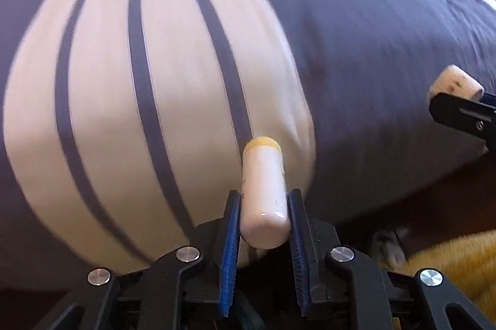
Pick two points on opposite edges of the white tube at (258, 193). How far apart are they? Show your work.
Real size ≈ 1.7 cm
Opposite edges: (242, 193), (286, 193)
Size in pixels = 286 - 242 = 44 px
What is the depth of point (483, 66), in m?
0.270
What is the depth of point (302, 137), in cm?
19.3
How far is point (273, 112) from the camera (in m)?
0.185
